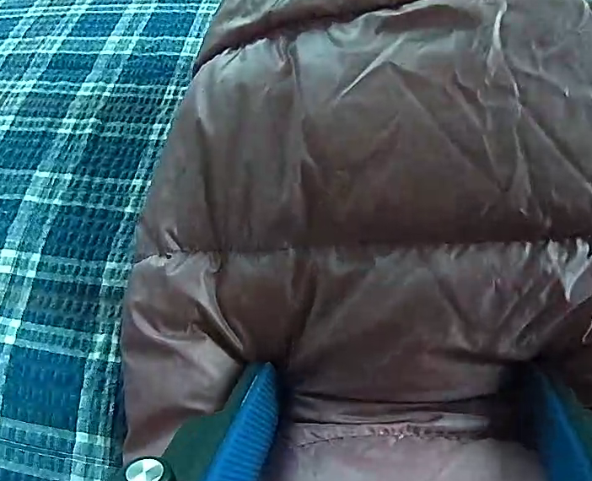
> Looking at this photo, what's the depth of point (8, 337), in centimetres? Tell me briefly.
Seen from the camera, point (8, 337) lies at a depth of 14.1 centimetres.
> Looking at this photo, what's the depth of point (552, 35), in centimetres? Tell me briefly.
Seen from the camera, point (552, 35) lies at a depth of 9.6 centimetres.
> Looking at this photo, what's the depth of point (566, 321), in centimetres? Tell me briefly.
Seen from the camera, point (566, 321) lies at a depth of 9.4 centimetres.
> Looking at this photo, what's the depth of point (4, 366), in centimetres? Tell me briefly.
Seen from the camera, point (4, 366) lies at a depth of 13.6 centimetres.
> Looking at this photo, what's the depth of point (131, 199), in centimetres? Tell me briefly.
Seen from the camera, point (131, 199) lies at a depth of 17.6 centimetres.
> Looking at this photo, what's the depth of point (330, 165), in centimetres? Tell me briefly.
Seen from the camera, point (330, 165) lies at a depth of 10.1 centimetres.
